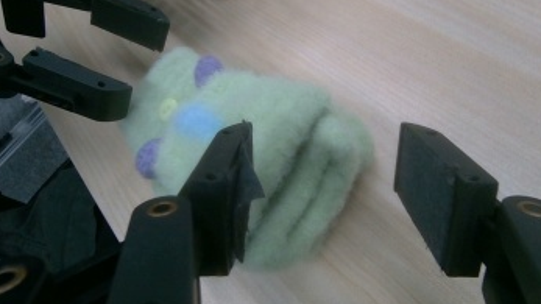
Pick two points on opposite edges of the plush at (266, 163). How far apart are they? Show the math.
Physical span ≈ 11.1 cm
Edge pixels: (149, 71), (336, 217)
Span in the image = sqrt((336 - 149)^2 + (217 - 71)^2) = 237 px
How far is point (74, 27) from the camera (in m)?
0.269
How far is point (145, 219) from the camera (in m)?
0.063
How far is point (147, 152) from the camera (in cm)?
13.2
